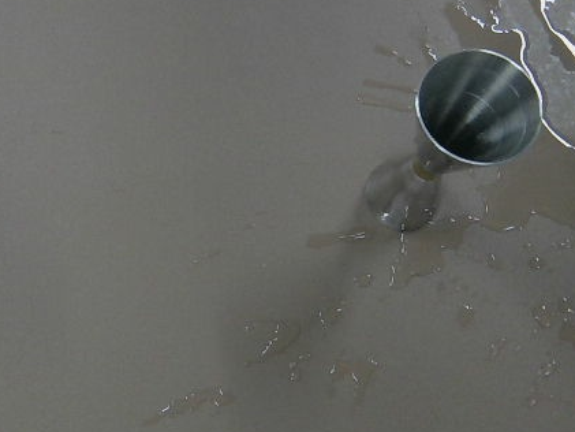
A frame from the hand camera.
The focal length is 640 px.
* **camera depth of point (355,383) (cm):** 32
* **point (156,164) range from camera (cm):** 35
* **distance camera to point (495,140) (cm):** 26
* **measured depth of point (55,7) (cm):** 37
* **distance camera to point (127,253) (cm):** 33
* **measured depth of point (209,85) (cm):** 36
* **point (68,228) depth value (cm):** 34
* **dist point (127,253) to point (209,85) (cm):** 11
